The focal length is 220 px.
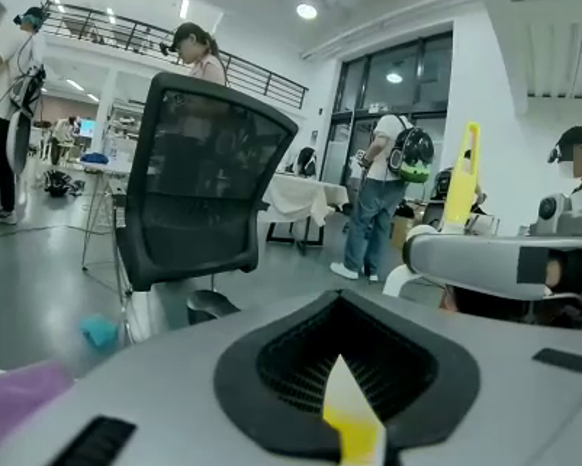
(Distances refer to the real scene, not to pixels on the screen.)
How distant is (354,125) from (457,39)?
10.458 ft

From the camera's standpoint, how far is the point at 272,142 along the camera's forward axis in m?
0.690

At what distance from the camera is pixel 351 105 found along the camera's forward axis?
502.4 centimetres

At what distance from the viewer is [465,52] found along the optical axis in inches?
86.62

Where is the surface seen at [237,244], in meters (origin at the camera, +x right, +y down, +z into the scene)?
(-0.197, 0.045, 0.821)

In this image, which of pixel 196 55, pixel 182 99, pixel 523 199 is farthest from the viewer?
pixel 523 199

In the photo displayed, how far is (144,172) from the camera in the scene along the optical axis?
1.768ft

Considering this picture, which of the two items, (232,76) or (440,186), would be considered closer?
(440,186)

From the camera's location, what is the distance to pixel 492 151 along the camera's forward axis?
89.76 inches

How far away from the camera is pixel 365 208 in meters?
1.711

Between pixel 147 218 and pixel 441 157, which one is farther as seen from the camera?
pixel 441 157

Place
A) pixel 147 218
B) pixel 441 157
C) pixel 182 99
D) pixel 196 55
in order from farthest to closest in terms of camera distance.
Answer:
pixel 441 157, pixel 196 55, pixel 147 218, pixel 182 99

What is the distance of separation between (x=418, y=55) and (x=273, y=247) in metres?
4.989

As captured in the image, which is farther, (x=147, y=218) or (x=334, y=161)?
(x=334, y=161)

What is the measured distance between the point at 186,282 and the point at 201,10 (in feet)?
22.183

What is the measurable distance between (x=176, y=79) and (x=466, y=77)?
429.8cm

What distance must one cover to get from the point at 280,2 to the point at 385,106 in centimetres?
392.2

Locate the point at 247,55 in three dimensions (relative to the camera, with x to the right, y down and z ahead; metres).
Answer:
(-1.383, -4.672, 4.753)

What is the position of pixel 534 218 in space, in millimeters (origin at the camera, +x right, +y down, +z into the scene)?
(3333, -5, 1942)

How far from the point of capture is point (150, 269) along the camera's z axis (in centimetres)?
60.4

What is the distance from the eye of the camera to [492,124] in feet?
7.153

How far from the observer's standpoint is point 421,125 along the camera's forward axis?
3.500 metres

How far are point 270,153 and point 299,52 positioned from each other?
270.36 inches
